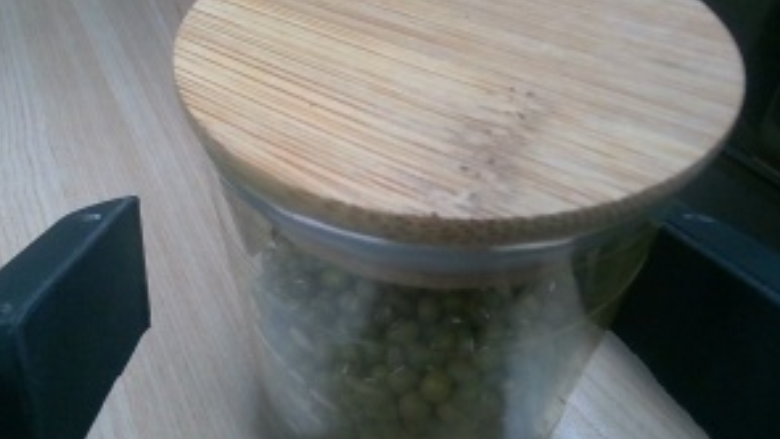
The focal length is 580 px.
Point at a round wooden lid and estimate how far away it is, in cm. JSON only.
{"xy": [461, 85], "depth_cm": 9.1}
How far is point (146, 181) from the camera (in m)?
0.231
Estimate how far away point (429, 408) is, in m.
0.105
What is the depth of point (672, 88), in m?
0.087
